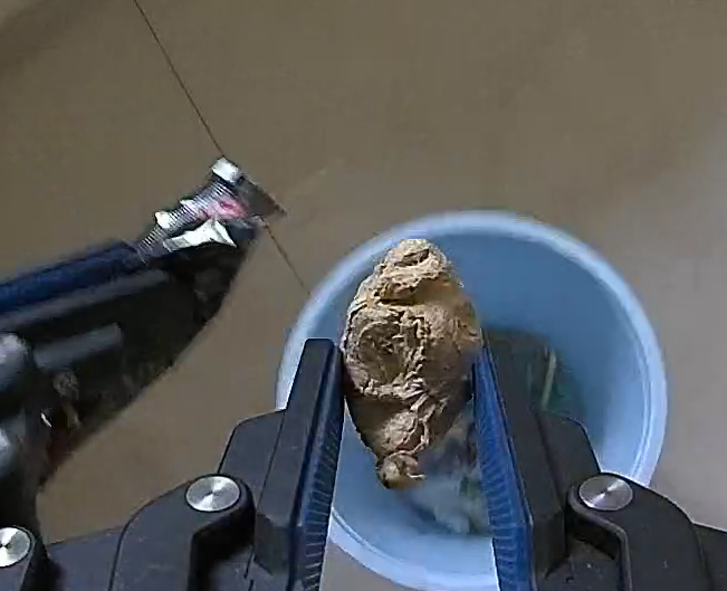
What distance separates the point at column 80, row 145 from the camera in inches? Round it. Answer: 31 inches
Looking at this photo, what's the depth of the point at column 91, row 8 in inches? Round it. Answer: 33 inches
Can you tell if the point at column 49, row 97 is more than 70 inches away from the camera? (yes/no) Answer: no
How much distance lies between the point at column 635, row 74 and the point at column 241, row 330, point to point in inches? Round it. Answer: 20 inches
